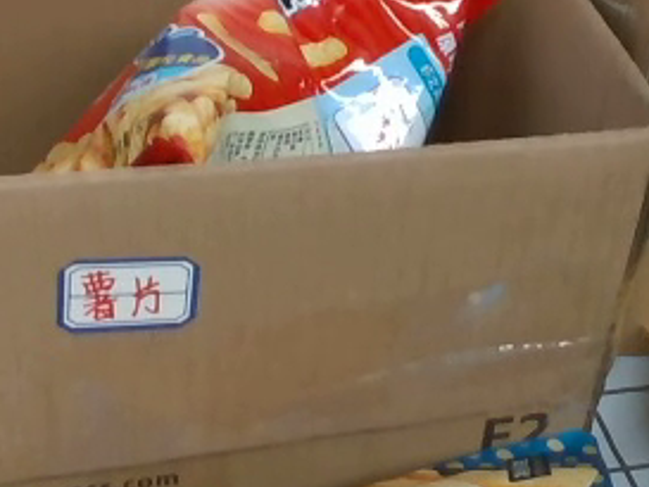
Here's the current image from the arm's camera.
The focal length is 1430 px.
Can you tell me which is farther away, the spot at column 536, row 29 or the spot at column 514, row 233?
the spot at column 536, row 29
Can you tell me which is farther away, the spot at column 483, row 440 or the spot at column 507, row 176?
the spot at column 483, row 440
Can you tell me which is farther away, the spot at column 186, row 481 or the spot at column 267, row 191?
the spot at column 186, row 481
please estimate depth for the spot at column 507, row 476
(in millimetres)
419 millimetres
